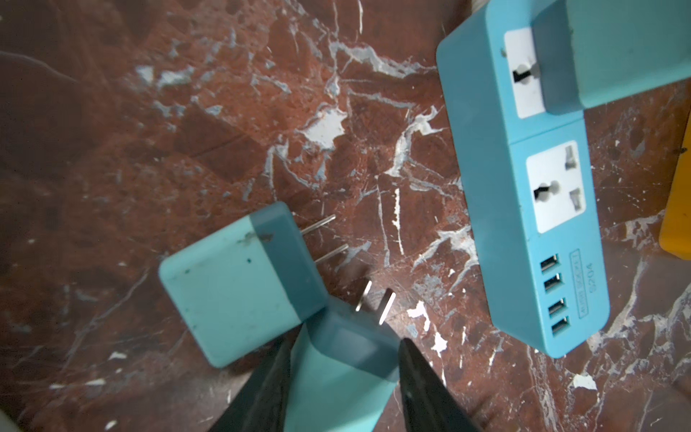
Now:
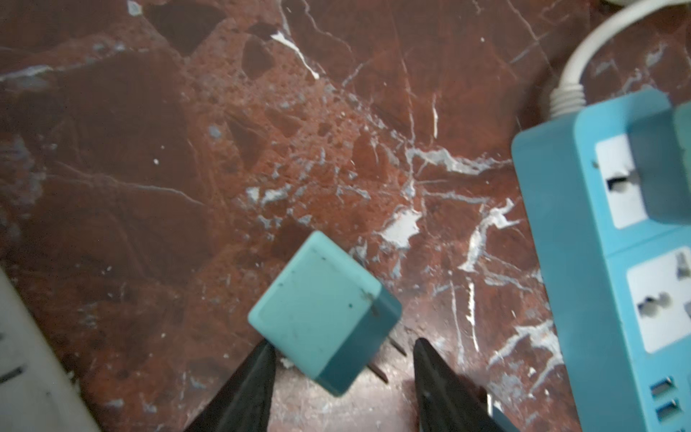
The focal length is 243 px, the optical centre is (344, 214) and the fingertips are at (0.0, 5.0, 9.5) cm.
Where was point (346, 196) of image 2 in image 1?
[262, 87]
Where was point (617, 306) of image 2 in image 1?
[517, 191]
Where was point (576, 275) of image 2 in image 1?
[487, 172]
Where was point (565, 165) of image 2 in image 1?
[479, 58]
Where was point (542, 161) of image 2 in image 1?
[461, 60]
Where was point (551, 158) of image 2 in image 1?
[468, 54]
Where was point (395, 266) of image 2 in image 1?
[320, 168]
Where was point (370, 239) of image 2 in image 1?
[292, 138]
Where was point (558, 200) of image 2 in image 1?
[473, 98]
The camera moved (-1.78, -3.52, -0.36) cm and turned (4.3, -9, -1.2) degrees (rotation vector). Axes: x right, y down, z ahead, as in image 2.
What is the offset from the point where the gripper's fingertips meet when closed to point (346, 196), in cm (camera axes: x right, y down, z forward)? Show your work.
Same point in image 1: (262, 87)
Lens distortion: small
Corrected for the turn = (262, 87) rotated by (-4.3, 9, 1.2) degrees = (307, 112)
Disparity in y = 112 - 196 = -84 px
Pixels from centre = 112 - 214 = -102 px
Depth = (focal length * move down - pixels from centre * move ahead) / disparity = (243 * (-3.52) - (-102) * (-0.36)) / (-84) = (-855.36 - 36.72) / (-84) = -892.08 / (-84) = 10.6 cm
Right of the camera = (x - centre x) * depth / focal length = (346 - 344) * 10.6 / 243 = 0.1 cm
Down from the camera = (y - centre y) * depth / focal length = (196 - 214) * 10.6 / 243 = -0.8 cm
Offset = (right, down, depth) - fingertips = (0.1, -0.8, 10.6) - (0.0, 5.0, 9.5) = (0.1, -5.8, 1.1) cm
Would closing now pinch that exact spot? no
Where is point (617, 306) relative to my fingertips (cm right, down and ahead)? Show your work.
Same point in image 1: (517, 191)
Lens distortion: small
Corrected for the turn = (517, 191) rotated by (-4.3, 9, 1.2) degrees = (582, 212)
Disparity in y = 212 - 306 = -94 px
Pixels from centre = 212 - 214 = -2 px
Depth = (focal length * move down - pixels from centre * move ahead) / disparity = (243 * (-3.52) - (-2) * (-0.36)) / (-94) = (-855.36 - 0.72) / (-94) = -856.08 / (-94) = 9.1 cm
Right of the camera ~ 10.3 cm
Down from the camera ~ 3.3 cm
Offset = (right, down, depth) - fingertips = (10.3, 3.3, 9.1) - (0.0, 5.0, 9.5) = (10.3, -1.7, -0.4) cm
Would closing now pinch that exact spot? no
